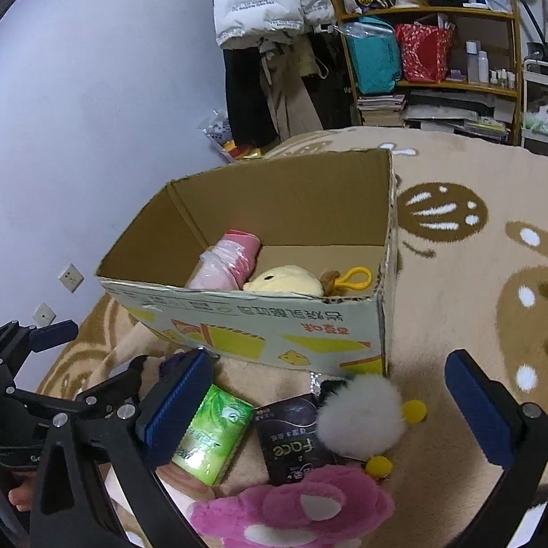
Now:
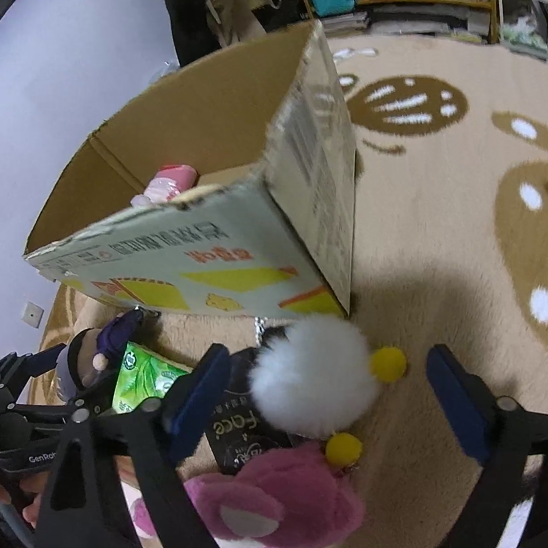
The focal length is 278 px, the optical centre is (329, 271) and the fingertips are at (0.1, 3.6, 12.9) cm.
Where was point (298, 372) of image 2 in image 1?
[356, 412]
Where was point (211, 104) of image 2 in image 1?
[289, 192]
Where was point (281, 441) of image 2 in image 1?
[329, 461]
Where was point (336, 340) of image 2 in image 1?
[381, 393]
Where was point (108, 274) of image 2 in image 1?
[204, 320]
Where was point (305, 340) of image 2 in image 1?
[362, 391]
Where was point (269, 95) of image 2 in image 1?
[341, 196]
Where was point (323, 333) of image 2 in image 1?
[374, 387]
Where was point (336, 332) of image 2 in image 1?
[382, 388]
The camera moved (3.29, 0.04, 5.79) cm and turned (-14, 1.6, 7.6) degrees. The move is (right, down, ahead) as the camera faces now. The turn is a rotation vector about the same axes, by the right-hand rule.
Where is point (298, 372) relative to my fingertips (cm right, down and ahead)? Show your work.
In image 1: (356, 412)
Lens distortion: too large to triangulate
Depth ~ 10.9 cm
Right of the camera ~ -1.3 cm
Down from the camera ~ 4.1 cm
From the fingertips = (right, down, depth) - fingertips = (-1.3, 4.1, 10.9) - (0.1, 3.6, 12.9) = (-1.4, 0.5, -2.0) cm
Between the fingers? yes
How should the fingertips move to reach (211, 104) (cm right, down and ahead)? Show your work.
In image 1: (289, 192)
Lens distortion: too large to triangulate
Depth ~ 16.9 cm
Right of the camera ~ -9.0 cm
Down from the camera ~ -12.7 cm
From the fingertips = (right, down, depth) - fingertips = (-9.0, -12.7, 16.9) - (0.1, 3.6, 12.9) = (-9.1, -16.3, 4.0) cm
Between the fingers? no
